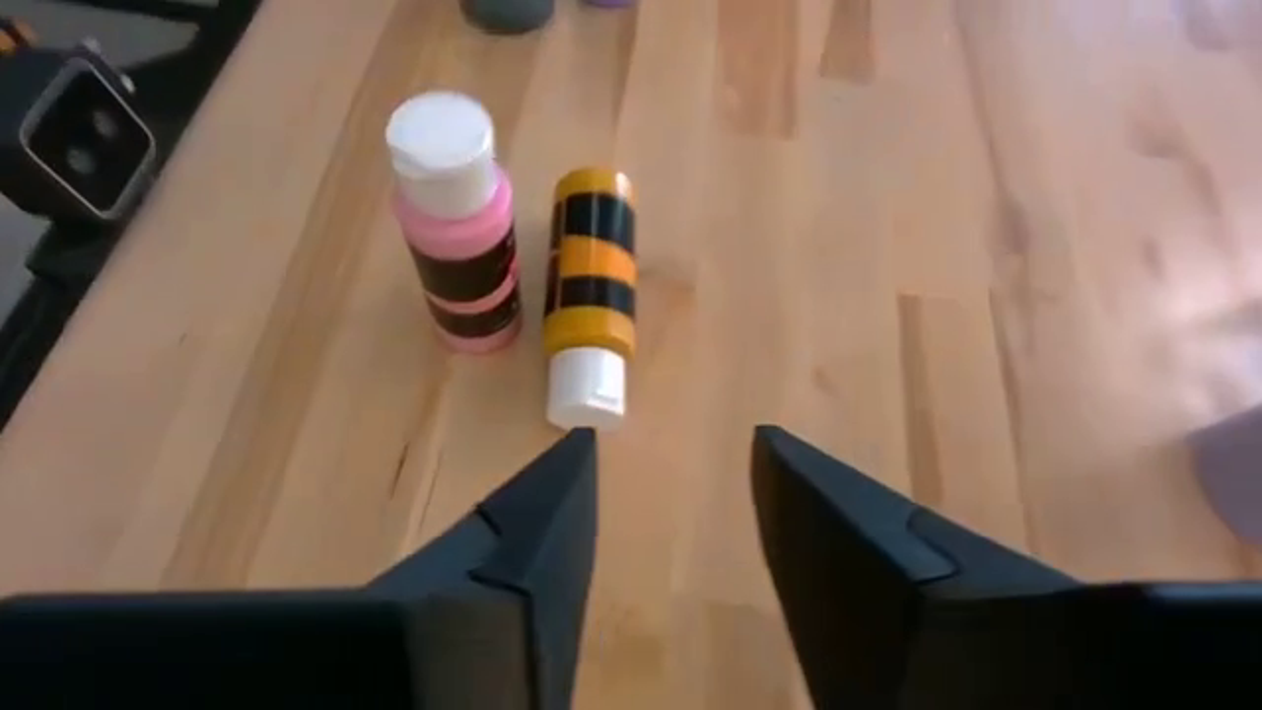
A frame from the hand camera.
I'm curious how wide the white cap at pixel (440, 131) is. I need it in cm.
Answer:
The physical width of the white cap at pixel (440, 131) comes out to 2.5 centimetres.
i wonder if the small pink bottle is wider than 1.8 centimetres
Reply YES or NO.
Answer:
YES
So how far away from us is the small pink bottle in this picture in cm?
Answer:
Measured from the camera, the small pink bottle is 17.0 centimetres away.
